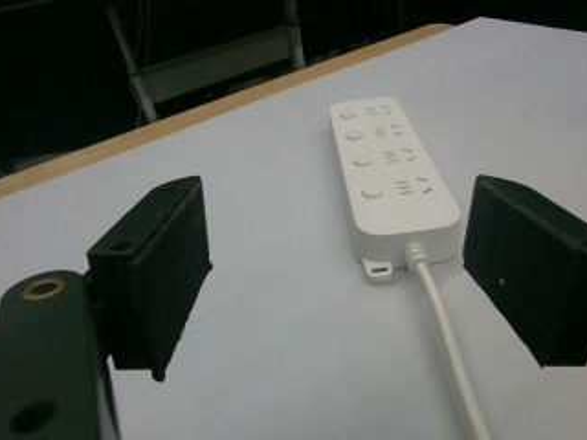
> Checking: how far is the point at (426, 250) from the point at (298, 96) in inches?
12.8 in
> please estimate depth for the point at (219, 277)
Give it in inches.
11.1 in
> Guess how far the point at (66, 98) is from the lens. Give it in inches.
64.9 in
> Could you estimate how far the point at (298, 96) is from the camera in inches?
20.3 in
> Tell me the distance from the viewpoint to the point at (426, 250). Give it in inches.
10.0 in
